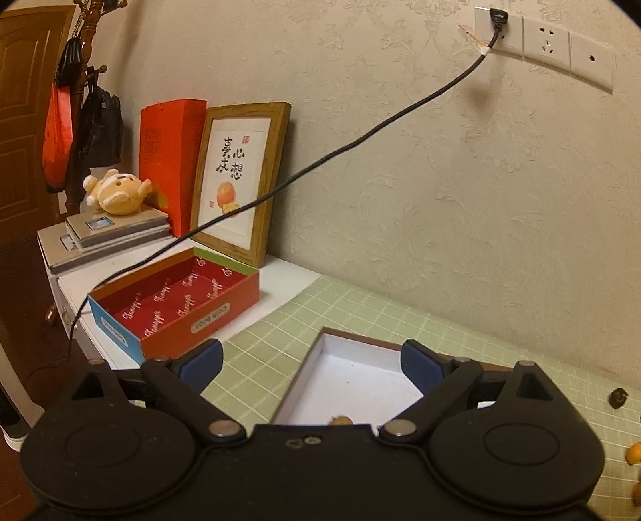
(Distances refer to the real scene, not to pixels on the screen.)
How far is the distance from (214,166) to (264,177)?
168mm

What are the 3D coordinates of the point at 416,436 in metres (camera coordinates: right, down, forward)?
(0.023, 0.037, 0.057)

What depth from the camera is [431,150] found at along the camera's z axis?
0.445m

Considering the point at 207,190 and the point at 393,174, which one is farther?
the point at 207,190

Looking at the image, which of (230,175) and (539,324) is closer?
(539,324)

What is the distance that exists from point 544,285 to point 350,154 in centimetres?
42.5

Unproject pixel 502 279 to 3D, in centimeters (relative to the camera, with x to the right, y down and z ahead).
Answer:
(32.5, 1.2, 44.6)

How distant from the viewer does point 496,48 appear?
31.3 cm

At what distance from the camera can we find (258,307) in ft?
1.619

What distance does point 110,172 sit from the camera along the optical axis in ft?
2.290

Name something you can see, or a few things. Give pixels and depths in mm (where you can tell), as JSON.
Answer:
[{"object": "black cable", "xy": [361, 140]}, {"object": "dark fruit", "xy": [618, 397]}, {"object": "red carton", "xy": [168, 160], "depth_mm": 661}, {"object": "open red box", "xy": [180, 301], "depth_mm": 478}, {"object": "small orange fruit", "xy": [341, 421]}, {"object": "plush bear", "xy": [116, 192], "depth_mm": 615}]

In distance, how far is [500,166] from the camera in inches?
15.41

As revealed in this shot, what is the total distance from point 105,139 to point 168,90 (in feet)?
1.021

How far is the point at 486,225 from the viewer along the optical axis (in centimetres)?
43.5

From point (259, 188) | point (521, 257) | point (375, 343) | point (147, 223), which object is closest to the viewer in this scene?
point (375, 343)

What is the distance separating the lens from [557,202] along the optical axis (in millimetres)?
354

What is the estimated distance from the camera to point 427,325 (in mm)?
473

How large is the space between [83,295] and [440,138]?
27.66 inches
